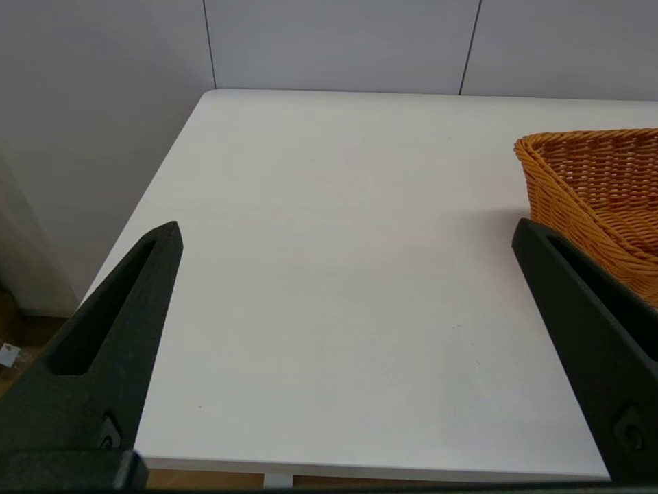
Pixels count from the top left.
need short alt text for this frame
Wicker basket on a white table
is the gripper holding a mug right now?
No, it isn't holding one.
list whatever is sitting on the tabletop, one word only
Basket
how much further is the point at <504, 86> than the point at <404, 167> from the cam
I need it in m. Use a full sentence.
The point at <504, 86> is farther from the camera than the point at <404, 167> by 0.181 meters.
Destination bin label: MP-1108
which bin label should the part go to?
The part should go to bin MP-1108.
